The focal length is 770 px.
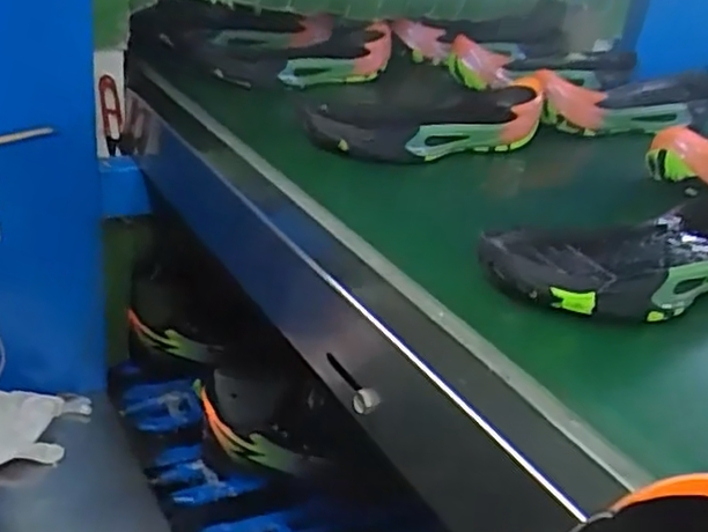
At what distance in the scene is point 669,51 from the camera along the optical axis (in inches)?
50.01

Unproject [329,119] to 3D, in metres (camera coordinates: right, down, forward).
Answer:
(-0.025, -0.133, 0.719)

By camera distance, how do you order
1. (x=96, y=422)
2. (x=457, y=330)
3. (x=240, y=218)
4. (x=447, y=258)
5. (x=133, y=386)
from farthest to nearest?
(x=133, y=386) > (x=96, y=422) > (x=447, y=258) > (x=240, y=218) > (x=457, y=330)

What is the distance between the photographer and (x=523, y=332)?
1.709 feet

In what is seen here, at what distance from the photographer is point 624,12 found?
1183 millimetres

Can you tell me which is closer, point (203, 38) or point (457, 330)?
point (457, 330)

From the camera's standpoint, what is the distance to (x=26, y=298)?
3.496ft

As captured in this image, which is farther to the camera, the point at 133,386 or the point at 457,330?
the point at 133,386

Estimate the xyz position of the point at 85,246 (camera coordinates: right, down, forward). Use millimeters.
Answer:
(-366, -26, 1014)

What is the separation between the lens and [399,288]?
0.521 meters

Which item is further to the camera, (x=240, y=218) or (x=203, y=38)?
(x=203, y=38)

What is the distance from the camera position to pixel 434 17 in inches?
40.09

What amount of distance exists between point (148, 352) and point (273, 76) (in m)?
0.415

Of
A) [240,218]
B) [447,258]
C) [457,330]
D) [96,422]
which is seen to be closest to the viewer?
[457,330]

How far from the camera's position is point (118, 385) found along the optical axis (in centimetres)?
105.5

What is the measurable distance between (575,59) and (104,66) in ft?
1.995

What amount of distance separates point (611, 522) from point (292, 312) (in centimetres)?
36.7

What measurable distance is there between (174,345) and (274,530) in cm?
32.3

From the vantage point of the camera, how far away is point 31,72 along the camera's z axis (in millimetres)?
959

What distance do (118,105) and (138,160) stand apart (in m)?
0.065

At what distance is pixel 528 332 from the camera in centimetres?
52.0

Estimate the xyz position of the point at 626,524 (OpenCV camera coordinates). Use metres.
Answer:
(0.084, 0.081, 0.248)

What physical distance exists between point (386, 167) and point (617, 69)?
1.389 ft
